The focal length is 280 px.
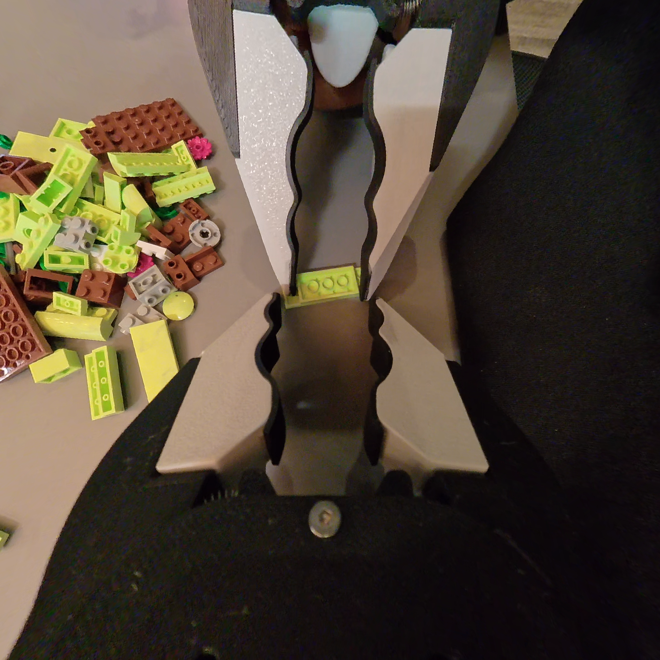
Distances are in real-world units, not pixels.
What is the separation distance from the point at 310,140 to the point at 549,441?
7.96 inches

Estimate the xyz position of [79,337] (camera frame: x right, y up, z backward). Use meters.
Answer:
(-0.124, -0.003, -0.137)

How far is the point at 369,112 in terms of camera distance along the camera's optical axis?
10.0cm

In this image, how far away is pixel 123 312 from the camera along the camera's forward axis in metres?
0.146

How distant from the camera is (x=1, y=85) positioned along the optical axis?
0.561 feet

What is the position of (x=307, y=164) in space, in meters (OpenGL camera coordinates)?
(-0.014, 0.102, -0.171)

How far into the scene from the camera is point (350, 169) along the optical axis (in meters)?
0.172

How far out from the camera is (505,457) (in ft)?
0.212

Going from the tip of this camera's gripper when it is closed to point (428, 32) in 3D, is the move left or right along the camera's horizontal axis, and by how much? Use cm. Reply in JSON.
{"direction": "right", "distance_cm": 3.2}

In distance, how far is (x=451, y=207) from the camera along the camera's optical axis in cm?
17.1

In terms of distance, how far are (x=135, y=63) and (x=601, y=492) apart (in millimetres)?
328

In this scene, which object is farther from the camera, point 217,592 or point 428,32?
point 428,32

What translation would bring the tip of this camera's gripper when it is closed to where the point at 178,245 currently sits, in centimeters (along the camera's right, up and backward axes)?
(-8.3, 3.2, 0.1)

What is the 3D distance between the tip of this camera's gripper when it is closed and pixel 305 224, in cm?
5.1

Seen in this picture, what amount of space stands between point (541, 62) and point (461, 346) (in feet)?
0.781

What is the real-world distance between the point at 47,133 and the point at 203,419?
216mm

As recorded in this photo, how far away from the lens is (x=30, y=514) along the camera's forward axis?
0.125 meters

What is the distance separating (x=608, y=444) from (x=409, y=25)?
0.163 metres

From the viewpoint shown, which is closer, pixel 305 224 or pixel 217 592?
pixel 217 592

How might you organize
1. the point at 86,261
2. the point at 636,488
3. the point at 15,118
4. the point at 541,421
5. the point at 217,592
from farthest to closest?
1. the point at 15,118
2. the point at 86,261
3. the point at 541,421
4. the point at 636,488
5. the point at 217,592

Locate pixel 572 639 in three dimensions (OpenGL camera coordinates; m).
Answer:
(0.033, -0.043, -0.038)

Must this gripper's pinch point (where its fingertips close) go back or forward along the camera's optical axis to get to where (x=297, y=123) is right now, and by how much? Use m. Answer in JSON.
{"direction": "back", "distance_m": 0.051}

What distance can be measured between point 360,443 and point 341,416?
0.052 feet

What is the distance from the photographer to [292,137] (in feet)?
0.342

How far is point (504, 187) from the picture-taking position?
14.0 centimetres

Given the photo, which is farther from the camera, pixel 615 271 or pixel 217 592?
pixel 615 271

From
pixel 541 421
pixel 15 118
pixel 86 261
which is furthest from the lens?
pixel 15 118
